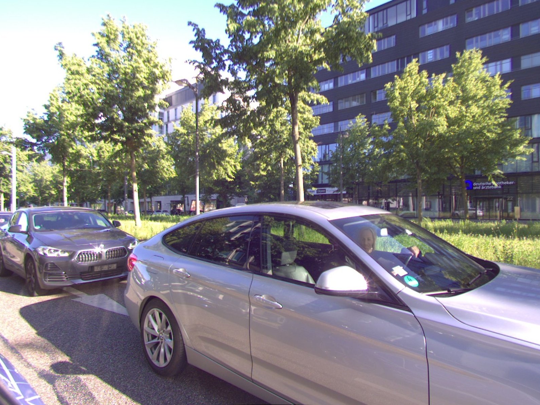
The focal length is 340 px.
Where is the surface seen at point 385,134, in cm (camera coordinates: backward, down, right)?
(-1817, -357, 625)

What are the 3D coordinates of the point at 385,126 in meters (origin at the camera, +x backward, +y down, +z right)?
(-18.59, -4.07, 6.38)

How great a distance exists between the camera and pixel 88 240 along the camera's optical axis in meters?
5.85

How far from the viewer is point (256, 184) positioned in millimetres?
37073

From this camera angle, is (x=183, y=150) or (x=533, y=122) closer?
(x=183, y=150)

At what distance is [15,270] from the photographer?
6547 millimetres

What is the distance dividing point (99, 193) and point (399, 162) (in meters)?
68.1

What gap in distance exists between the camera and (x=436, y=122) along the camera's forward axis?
1884 cm

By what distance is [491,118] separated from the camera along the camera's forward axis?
25474mm

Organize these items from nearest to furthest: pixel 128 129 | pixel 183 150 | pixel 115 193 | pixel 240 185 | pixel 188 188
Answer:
pixel 128 129 → pixel 183 150 → pixel 240 185 → pixel 188 188 → pixel 115 193

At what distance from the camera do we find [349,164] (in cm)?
3265

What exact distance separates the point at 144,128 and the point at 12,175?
30339 mm

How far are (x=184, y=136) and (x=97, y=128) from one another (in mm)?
15627

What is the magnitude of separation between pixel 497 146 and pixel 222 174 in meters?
23.0

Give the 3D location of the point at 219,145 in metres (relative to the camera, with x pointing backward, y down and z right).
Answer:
(-30.96, -5.11, -4.63)

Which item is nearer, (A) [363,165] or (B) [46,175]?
(A) [363,165]

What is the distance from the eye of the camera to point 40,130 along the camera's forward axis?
893 inches

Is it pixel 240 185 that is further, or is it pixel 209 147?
pixel 240 185

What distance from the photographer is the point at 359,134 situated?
3420cm

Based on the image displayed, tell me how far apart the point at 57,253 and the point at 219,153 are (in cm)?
2506

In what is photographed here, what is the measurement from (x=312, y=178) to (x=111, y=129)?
2544cm

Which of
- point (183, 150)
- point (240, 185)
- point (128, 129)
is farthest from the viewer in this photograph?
point (240, 185)

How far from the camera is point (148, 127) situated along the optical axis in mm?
15656
